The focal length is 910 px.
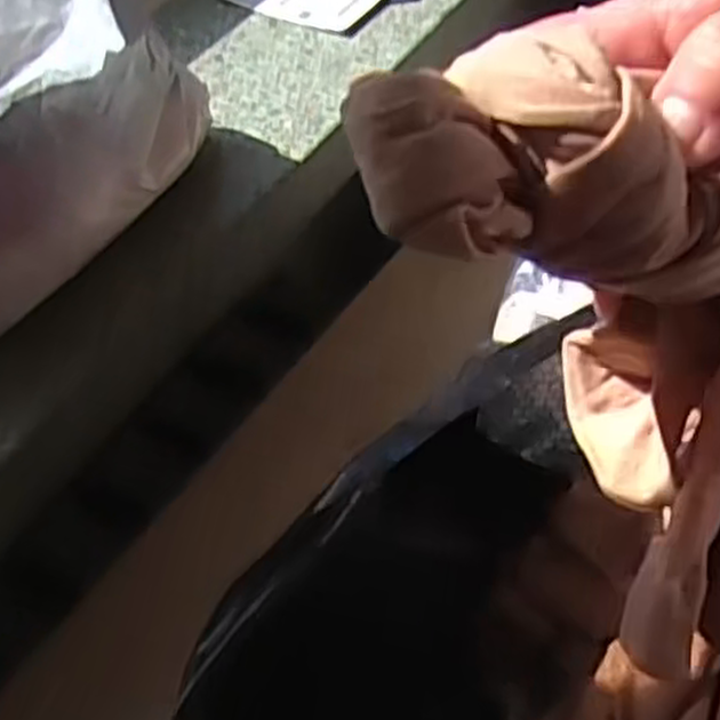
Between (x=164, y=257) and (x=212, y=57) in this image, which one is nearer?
(x=164, y=257)

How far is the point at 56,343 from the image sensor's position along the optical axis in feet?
1.192

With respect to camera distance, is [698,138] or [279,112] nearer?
[698,138]

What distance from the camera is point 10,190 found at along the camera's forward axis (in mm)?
321

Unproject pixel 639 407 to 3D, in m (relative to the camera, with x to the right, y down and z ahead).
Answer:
(0.077, 0.013, 0.257)

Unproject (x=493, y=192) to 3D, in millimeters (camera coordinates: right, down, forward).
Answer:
(26, -33, 178)

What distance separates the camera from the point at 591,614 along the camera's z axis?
14.12 inches

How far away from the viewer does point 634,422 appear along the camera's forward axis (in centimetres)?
25.8

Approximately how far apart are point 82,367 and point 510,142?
232mm

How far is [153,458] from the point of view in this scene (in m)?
0.609

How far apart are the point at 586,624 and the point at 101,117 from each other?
267mm

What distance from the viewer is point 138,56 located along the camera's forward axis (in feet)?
1.188

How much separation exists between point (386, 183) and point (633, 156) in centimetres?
4.8

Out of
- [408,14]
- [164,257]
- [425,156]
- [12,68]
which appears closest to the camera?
[425,156]

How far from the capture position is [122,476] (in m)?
0.600

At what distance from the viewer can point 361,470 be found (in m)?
0.255

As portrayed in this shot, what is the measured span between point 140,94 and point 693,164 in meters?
0.250

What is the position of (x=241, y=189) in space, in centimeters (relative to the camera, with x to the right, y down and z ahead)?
(-5.7, -8.3, 43.5)

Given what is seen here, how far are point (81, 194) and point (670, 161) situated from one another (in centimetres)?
24.2

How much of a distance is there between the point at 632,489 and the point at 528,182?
101 mm

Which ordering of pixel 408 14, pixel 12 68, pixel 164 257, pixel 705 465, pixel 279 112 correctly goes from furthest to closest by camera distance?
pixel 408 14 → pixel 279 112 → pixel 164 257 → pixel 12 68 → pixel 705 465

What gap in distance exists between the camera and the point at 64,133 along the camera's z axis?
0.331 meters

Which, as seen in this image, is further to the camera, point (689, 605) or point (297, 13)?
point (297, 13)
